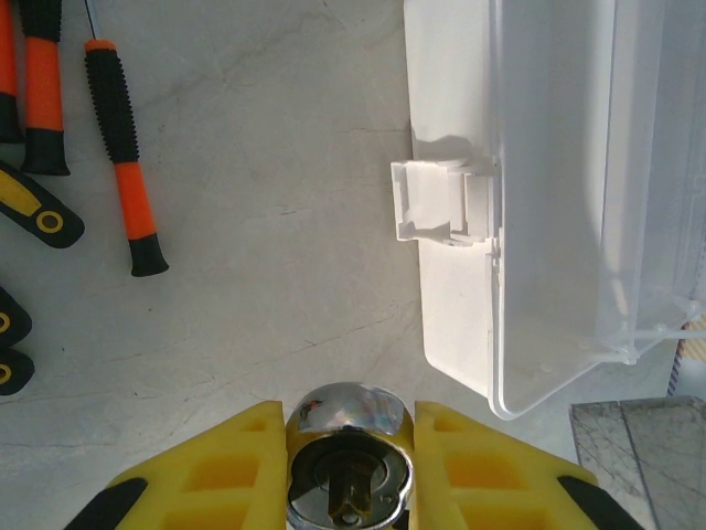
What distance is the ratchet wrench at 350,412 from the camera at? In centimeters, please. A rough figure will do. 8 cm.
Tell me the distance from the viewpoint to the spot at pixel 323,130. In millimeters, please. 236 mm.
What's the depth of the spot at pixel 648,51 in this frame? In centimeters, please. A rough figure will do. 27 cm.
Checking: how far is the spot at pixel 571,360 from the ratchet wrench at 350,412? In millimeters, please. 271 mm.
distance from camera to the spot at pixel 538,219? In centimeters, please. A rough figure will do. 35 cm.
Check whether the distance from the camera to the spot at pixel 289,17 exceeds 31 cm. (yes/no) No.
